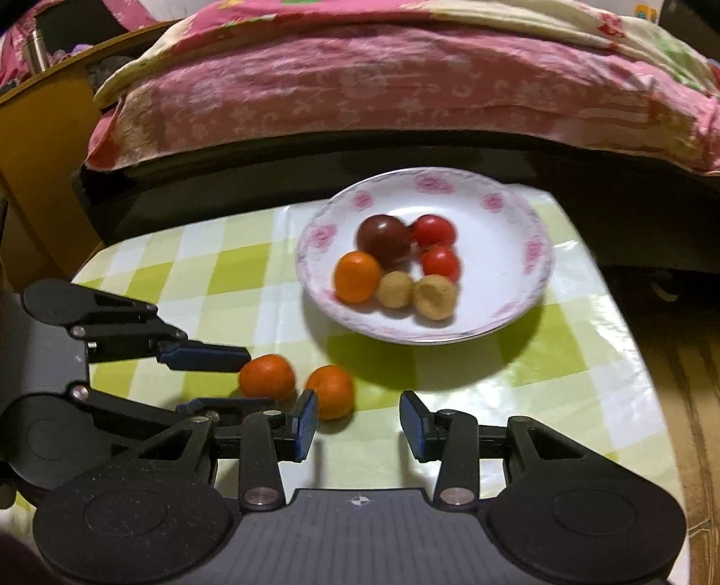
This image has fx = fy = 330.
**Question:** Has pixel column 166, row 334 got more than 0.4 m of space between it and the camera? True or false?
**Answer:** false

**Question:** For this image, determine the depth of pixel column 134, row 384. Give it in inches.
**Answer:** 8

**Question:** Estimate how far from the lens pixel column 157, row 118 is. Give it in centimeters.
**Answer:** 27

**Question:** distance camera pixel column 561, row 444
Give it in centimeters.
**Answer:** 7

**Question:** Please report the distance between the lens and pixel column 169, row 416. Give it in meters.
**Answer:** 0.12

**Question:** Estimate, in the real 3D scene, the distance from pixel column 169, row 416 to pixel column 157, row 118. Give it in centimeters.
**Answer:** 34

